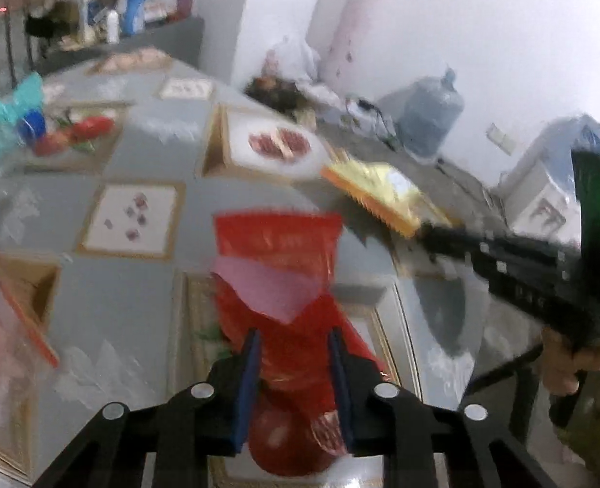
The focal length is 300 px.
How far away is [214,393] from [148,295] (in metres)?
0.090

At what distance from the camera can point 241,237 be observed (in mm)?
154

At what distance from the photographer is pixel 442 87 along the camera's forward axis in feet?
3.619

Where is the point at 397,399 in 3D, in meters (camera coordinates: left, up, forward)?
(-0.027, -0.043, 0.072)

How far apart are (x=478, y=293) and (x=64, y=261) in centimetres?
29.8

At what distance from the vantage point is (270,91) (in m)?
1.145

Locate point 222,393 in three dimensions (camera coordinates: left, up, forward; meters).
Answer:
(0.023, -0.043, 0.077)

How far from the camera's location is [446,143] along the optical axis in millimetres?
1411

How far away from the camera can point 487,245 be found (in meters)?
0.174

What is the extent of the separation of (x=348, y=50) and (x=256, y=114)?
1266 millimetres

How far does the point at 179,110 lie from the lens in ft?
0.856

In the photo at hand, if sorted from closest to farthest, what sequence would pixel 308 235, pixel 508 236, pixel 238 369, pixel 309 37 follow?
1. pixel 238 369
2. pixel 308 235
3. pixel 508 236
4. pixel 309 37

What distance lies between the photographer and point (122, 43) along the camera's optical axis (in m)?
0.612

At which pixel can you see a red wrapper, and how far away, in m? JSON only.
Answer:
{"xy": [280, 265], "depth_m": 0.153}

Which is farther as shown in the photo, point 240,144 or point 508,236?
point 240,144

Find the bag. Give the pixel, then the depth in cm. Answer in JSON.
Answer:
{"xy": [377, 192], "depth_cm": 19.1}

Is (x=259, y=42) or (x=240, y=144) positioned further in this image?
(x=259, y=42)

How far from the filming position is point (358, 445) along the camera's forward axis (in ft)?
0.207

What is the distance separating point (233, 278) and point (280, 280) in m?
0.023
